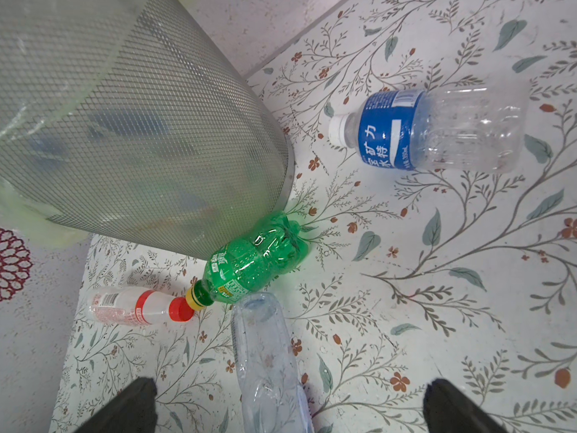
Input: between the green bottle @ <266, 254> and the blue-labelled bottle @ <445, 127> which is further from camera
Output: Of the green bottle @ <266, 254> and the blue-labelled bottle @ <445, 127>, the one with the larger depth is the green bottle.
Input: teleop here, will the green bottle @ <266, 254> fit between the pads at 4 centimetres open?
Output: No.
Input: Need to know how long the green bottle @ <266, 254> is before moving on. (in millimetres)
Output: Lengthwise, the green bottle @ <266, 254> comes in at around 163 millimetres.
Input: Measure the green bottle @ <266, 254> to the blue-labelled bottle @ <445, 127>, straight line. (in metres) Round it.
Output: The green bottle @ <266, 254> and the blue-labelled bottle @ <445, 127> are 0.19 metres apart.
